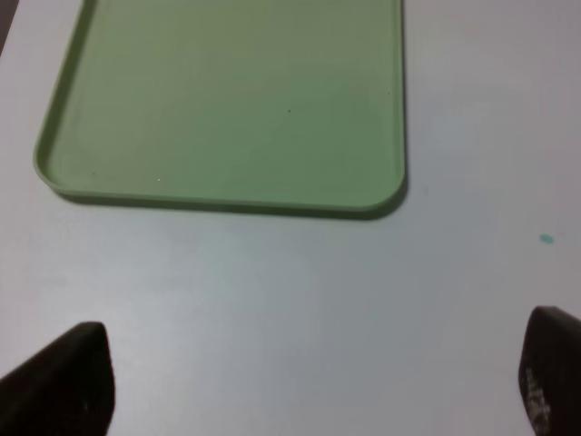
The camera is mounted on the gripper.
<question>Before grasping the tray located at x=224, y=104, does the gripper need to go left? Return a boolean.</question>
<answer>True</answer>
<question>Along the direction of approach, how far does the tray located at x=224, y=104 lie ahead of the tips in centimeters?</question>
<answer>Approximately 31.4 cm</answer>
